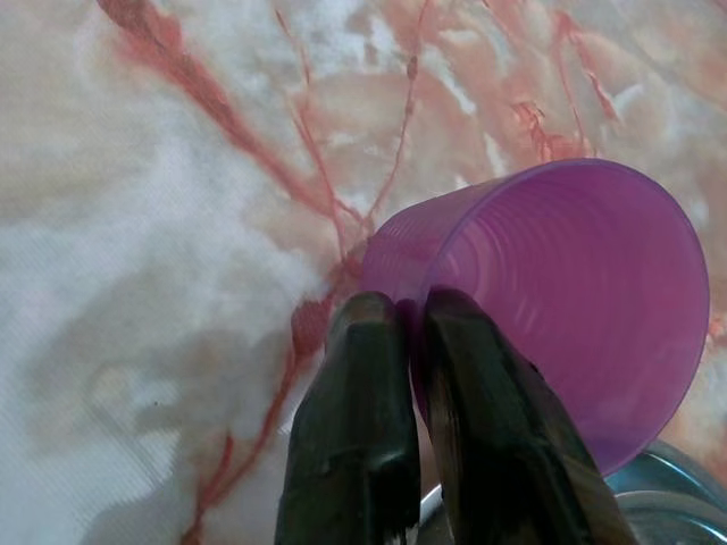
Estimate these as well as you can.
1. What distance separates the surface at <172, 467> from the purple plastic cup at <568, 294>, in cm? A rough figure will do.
14 centimeters
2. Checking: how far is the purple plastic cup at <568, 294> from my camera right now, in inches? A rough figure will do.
6 inches
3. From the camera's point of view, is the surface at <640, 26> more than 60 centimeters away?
no
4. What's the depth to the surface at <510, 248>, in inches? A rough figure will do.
7 inches
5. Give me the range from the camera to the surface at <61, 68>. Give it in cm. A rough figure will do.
15 centimeters
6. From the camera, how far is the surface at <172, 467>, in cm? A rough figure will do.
14 centimeters
